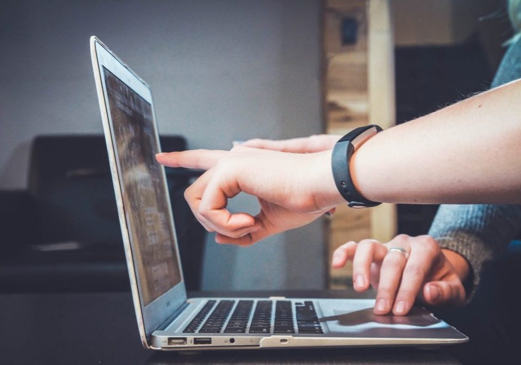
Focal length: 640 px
Tell me the distance from the camera to the laptop keyboard. I need it in metres. Answer: 0.437 metres
From end to end, how long is the laptop lid edge in metres? Answer: 0.202 metres
Measure the straight-line distance from the laptop keyboard at pixel x=258, y=318 to the laptop lid edge at pixel x=124, y=228. I need it in metres. Answer: 0.110 metres
Could you estimate how far the laptop lid edge is from the camera in metres? Answer: 0.404 metres
